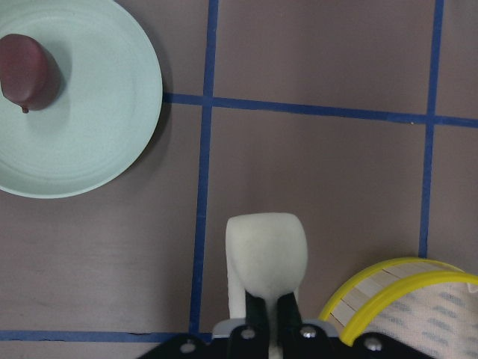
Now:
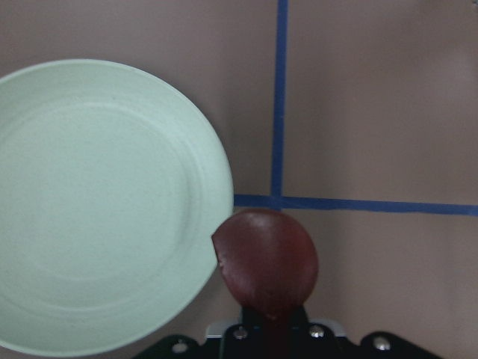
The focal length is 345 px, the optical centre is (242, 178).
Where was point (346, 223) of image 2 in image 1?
[267, 121]
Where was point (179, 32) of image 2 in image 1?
out of view
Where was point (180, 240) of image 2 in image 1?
[127, 126]
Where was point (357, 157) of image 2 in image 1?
[282, 66]
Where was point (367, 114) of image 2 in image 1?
[294, 29]
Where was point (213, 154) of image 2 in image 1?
[149, 57]
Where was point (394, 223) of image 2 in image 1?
[312, 123]
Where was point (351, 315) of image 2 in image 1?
[267, 194]
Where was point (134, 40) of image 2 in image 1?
out of view
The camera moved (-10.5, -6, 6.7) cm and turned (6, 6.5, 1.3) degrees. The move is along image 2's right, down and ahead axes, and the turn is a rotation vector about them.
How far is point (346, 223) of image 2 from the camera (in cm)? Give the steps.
In image 1: (267, 121)
Lens distortion: small
With the camera's turn undone = (267, 121) rotated by (-6, -6.5, -1.3) degrees = (227, 158)
Shift in x = 227 − 346 = -119 px
Pixels from centre = 227 − 242 = -15 px
Depth = (focal length × move right − pixels from centre × move ahead) / shift = (345 × (-10.5) − (-15) × 6.7) / (-119) = (-3622.5 − (-100.5)) / (-119) = -3522 / (-119) = 29.6 cm
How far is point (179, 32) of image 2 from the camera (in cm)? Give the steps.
In image 1: out of view, so can't triangulate
Estimated depth ≈ 28.6 cm
